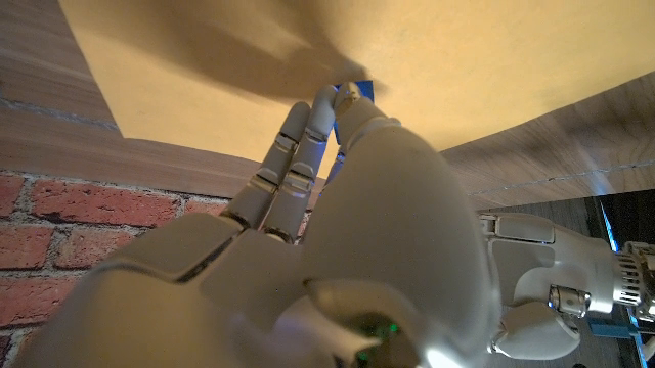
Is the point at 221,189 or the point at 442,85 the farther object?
the point at 221,189

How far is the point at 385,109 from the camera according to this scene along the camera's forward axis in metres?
0.185

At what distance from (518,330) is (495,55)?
218 millimetres

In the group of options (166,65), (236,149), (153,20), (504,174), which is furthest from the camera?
(504,174)

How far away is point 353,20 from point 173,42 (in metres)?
0.099

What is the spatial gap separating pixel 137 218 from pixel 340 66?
469 mm

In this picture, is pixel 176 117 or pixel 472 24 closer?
pixel 472 24

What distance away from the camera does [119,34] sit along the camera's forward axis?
0.399ft

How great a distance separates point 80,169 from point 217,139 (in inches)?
10.57

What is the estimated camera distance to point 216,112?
19.1cm

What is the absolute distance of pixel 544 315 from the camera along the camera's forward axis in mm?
201

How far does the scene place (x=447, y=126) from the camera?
20.9cm

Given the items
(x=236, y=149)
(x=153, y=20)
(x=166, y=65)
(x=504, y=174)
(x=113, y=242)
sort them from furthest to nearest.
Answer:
1. (x=113, y=242)
2. (x=504, y=174)
3. (x=236, y=149)
4. (x=166, y=65)
5. (x=153, y=20)

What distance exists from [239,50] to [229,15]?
0.020 m

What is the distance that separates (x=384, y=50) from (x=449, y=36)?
0.112 feet

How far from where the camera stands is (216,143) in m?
0.245

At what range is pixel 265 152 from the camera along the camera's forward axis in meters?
0.268

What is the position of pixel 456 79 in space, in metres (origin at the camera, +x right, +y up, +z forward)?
(0.084, 0.070, 0.152)

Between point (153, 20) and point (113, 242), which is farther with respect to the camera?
point (113, 242)

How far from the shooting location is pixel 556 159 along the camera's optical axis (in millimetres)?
282

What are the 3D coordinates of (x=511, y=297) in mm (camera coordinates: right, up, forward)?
(180, -98, 227)

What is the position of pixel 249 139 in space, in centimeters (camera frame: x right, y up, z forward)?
(-8.5, 5.0, 23.6)

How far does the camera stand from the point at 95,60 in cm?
13.8
